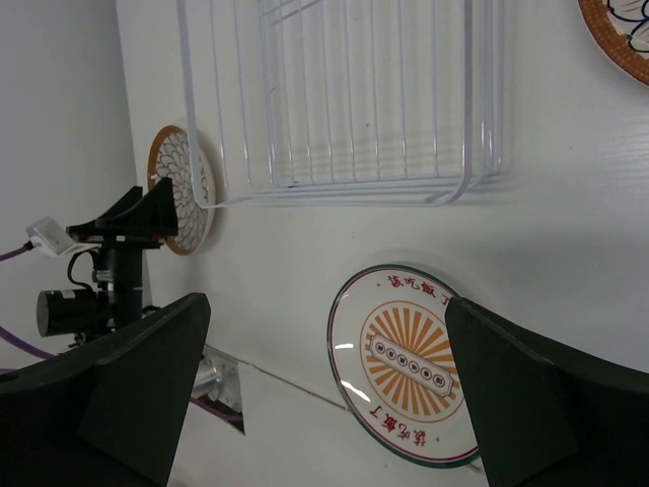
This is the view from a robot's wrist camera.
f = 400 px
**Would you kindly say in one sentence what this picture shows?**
It shows a gripper's view of a white table with a wire rack and several decorated plates on it.

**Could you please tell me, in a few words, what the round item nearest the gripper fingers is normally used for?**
Serving food

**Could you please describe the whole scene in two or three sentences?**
A white tabletop holds a clear or white wire rack, a plate with an orange sunburst and red Chinese characters, and two patterned plates with brown rims, one of them cut off at the top right. Two dark gripper fingers reach in from the bottom corners. At the left there is a black device with cables beside a grey surface.

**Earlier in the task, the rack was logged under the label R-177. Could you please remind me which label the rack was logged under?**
The rack was logged under the label R-177.

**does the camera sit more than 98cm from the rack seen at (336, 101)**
No

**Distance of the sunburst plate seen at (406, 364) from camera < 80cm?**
Yes

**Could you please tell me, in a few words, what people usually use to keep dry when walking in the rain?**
An umbrella or raincoat

